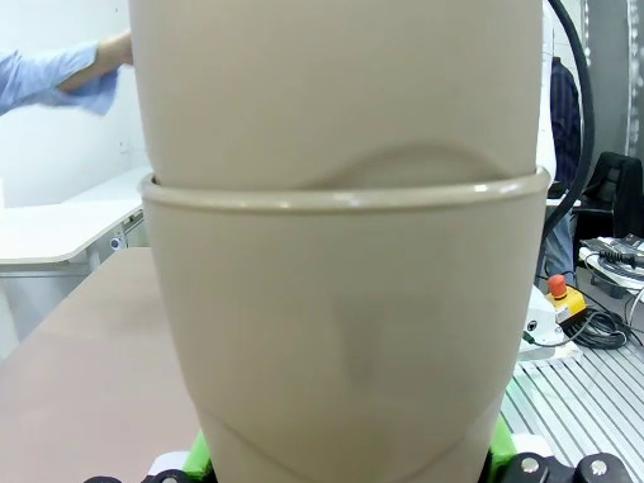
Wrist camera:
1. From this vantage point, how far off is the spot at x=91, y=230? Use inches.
45.6in
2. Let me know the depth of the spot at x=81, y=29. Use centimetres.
234.1cm
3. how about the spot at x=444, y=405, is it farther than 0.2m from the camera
No
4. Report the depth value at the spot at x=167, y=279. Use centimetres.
7.6cm
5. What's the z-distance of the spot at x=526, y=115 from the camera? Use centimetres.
6.4cm
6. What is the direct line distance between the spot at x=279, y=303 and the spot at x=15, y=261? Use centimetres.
113.7cm
